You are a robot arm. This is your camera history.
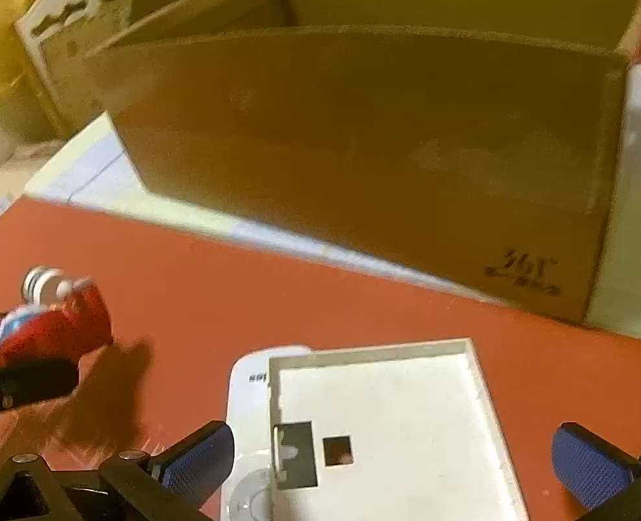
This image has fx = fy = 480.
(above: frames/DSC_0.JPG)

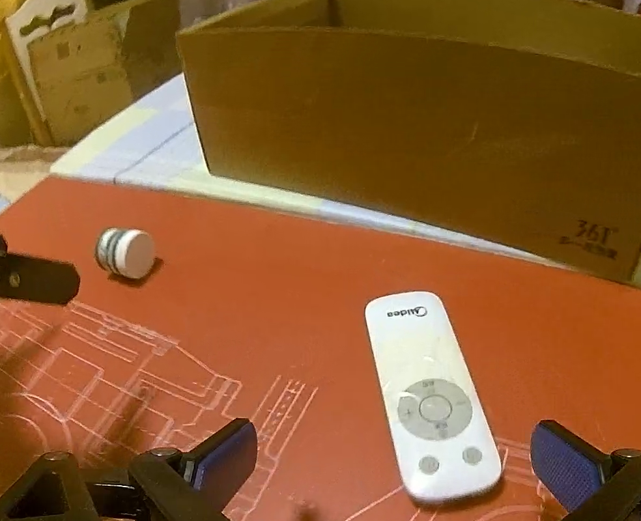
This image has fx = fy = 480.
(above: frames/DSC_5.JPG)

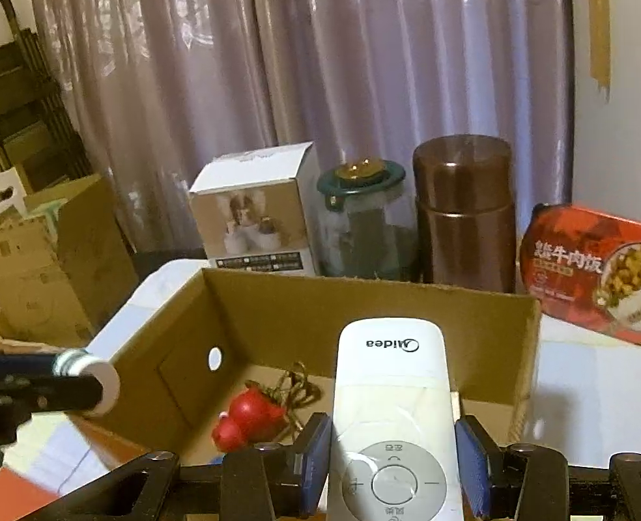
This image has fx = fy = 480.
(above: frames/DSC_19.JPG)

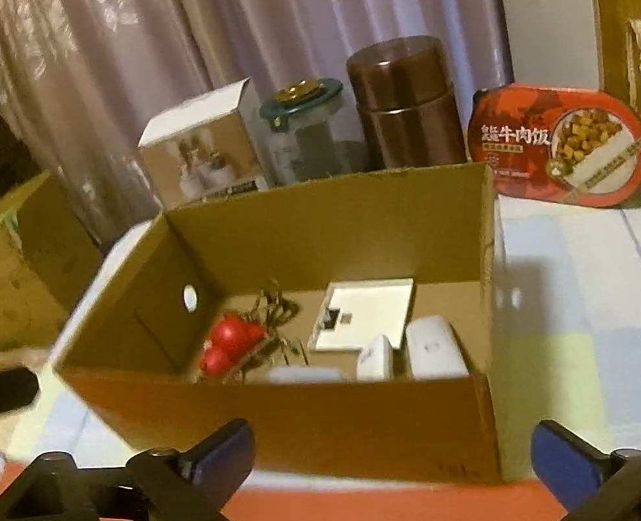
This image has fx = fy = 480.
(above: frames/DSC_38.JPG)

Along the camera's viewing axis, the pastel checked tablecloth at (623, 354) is 33.0 centimeters out.
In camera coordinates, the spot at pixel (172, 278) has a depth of 50.1 centimeters.
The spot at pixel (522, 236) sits 48.1 centimeters from the camera.
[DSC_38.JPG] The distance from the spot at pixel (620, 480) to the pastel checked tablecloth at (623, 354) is 32.3 centimeters.
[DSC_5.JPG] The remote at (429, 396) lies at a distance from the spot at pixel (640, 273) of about 17.1 centimeters.
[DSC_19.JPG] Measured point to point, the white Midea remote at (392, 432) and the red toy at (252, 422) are 32.7 centimeters apart.
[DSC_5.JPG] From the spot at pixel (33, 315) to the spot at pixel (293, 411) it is 21.3 centimeters.
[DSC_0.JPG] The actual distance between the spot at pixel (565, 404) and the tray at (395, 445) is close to 7.3 centimeters.
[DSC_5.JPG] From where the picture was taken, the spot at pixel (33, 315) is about 30.4 centimeters away.
